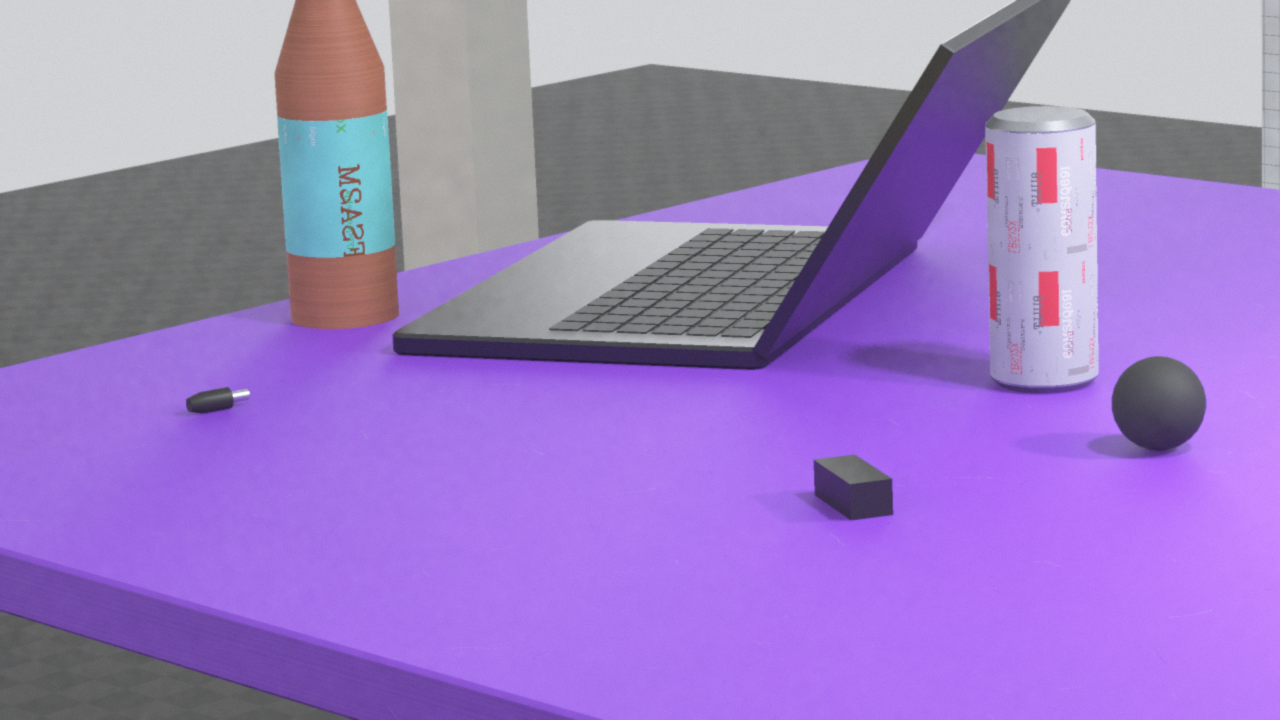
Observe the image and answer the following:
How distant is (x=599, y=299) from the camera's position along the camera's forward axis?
189.5 centimetres

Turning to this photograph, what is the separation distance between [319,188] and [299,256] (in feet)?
0.14

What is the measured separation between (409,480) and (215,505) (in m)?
0.09

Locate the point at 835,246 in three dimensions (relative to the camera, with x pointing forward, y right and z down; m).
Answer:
(1.749, 0.098, -0.057)

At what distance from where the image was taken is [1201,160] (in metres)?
6.56

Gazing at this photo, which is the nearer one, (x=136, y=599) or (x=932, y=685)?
(x=932, y=685)

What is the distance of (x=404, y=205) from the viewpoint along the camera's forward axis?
3.09 m

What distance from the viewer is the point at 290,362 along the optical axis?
1.84m

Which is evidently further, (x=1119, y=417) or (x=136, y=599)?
(x=1119, y=417)

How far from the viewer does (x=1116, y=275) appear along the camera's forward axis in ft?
6.42

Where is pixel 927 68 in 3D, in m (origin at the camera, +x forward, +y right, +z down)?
(1.708, 0.140, -0.142)

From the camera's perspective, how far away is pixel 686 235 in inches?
81.05

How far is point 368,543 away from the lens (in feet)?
4.93

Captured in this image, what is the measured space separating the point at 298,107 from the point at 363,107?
0.04 meters

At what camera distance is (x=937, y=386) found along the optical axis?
1728mm

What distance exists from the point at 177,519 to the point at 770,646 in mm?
333

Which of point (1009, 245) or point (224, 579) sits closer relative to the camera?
point (224, 579)
